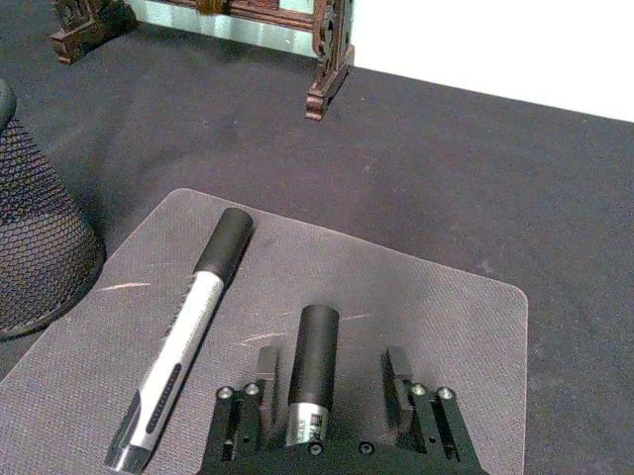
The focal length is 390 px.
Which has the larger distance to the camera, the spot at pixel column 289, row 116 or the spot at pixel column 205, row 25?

spot at pixel column 205, row 25

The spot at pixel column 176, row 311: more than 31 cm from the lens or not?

No

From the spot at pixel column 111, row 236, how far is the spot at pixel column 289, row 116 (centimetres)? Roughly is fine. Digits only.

17

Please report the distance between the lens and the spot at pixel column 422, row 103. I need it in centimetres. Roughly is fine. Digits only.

34

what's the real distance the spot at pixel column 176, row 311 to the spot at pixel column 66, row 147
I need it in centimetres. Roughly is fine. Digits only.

19

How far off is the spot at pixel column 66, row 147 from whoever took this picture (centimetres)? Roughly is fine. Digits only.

29

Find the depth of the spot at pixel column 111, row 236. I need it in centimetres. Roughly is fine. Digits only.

24

